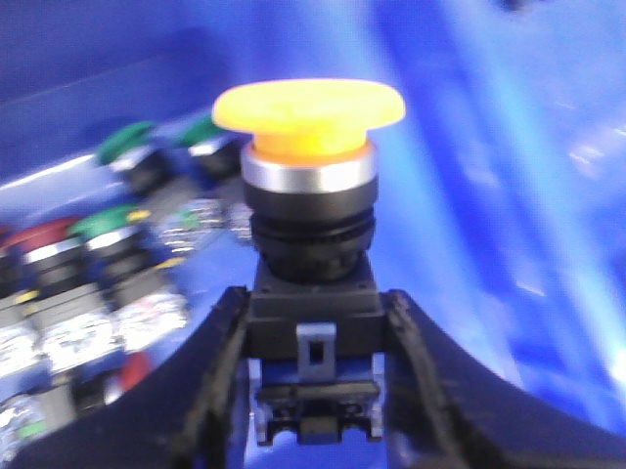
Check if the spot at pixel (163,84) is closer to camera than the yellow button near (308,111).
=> no
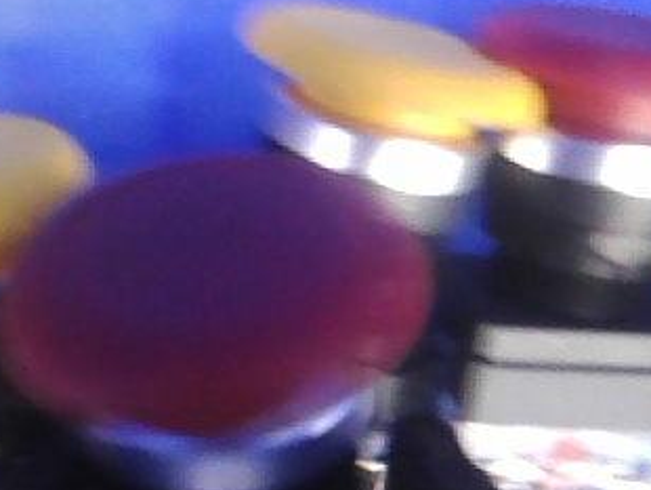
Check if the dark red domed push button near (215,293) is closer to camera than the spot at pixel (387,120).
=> yes
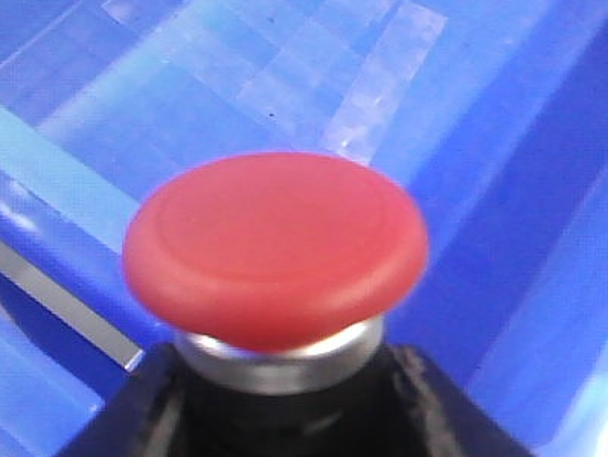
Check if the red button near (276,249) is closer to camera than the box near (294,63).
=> yes
